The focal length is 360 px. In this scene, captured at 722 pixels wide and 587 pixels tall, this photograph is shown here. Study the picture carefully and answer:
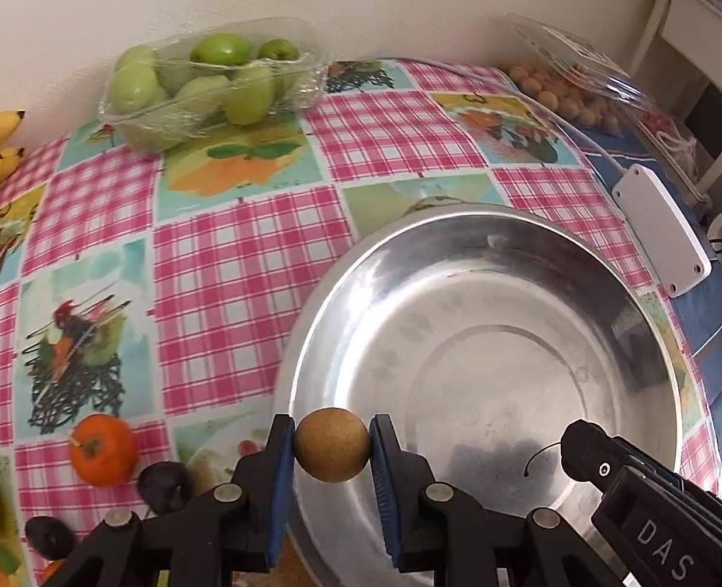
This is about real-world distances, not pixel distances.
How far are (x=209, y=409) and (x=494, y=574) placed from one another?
0.495 ft

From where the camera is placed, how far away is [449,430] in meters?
0.167

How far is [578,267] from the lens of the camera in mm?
198

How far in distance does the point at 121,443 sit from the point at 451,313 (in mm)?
182

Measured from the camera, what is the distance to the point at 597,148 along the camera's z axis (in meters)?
0.285

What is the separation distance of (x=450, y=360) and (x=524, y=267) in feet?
0.260

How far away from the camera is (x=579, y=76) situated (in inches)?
10.08

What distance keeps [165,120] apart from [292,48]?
5.81 inches

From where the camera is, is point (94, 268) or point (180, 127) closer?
point (94, 268)

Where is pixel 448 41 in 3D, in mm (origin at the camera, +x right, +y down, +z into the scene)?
(108, -298, 340)

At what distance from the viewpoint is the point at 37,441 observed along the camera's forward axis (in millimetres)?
135

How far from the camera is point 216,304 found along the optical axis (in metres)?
0.187

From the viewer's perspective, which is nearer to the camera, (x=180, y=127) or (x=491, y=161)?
(x=180, y=127)

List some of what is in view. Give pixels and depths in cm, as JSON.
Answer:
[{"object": "checked cloth", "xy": [237, 260], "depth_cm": 20.1}, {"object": "small round tan fruit", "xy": [331, 445], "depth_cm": 10.2}, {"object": "wrapped tray", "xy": [213, 81], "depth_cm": 23.2}, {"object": "orange tomato-like fruit", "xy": [103, 450], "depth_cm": 11.8}]

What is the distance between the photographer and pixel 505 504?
0.150 meters

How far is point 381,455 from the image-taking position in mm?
95

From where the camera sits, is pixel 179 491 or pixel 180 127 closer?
pixel 179 491

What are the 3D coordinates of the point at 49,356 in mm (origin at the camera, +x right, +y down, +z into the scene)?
(-195, 34, 160)
